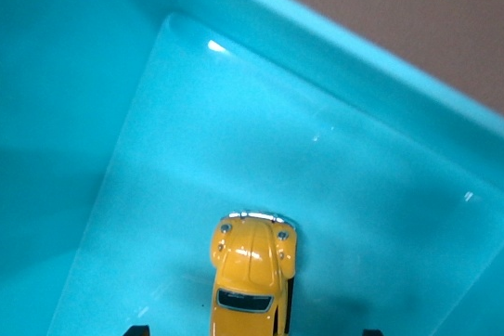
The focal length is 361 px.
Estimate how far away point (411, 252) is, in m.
0.21
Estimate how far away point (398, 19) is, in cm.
17.9
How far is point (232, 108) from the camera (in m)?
0.20
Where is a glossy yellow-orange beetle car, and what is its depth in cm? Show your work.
Location: (249, 303)
Edges: (212, 297), (290, 301)
Span in the image = sqrt((290 - 212)^2 + (301 - 297)^2) = 78 px
True span ≈ 4.4 cm
Distance from the camera = focal length * true span / span in the image = 361 * 4.4 / 78 = 20.4 cm
